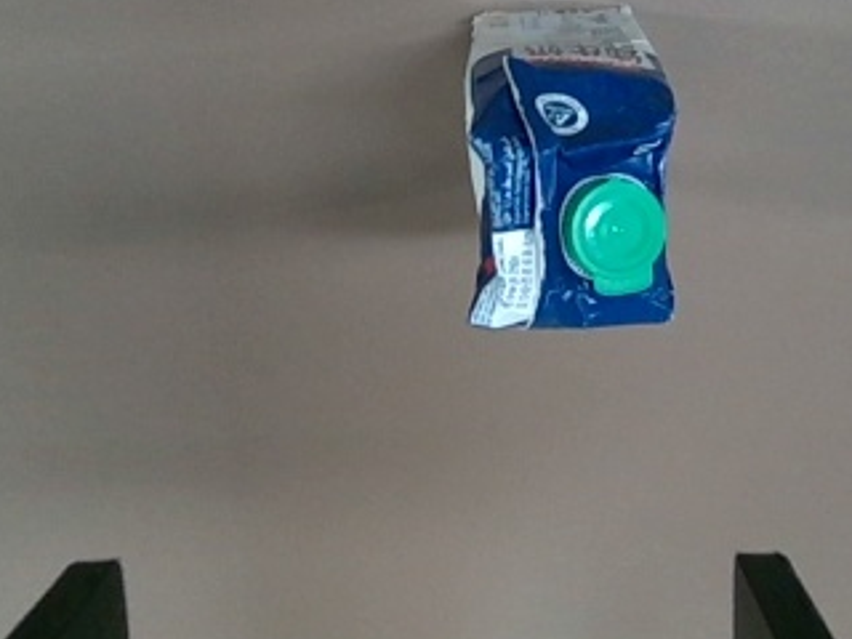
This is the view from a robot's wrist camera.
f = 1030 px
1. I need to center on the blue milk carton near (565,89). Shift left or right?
Right.
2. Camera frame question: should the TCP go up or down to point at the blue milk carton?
Up.
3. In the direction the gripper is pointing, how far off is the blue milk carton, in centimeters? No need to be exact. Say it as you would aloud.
Eighteen centimetres.
